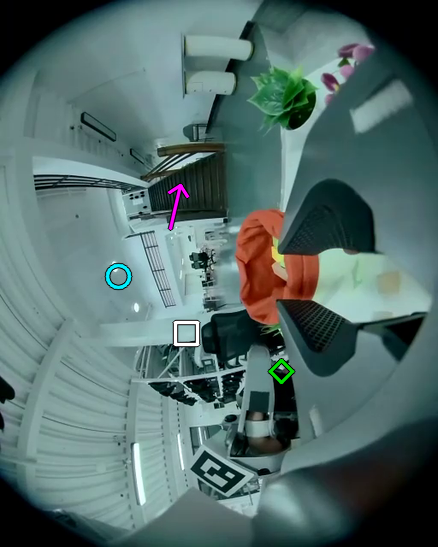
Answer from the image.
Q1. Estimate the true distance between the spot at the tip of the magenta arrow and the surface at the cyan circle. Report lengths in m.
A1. 4.37

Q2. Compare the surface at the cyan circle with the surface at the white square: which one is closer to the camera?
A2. surface at the white square

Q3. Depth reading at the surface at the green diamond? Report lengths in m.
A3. 0.13

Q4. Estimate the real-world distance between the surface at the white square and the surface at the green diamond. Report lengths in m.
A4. 1.46

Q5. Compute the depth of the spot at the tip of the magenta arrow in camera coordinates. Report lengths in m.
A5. 3.06

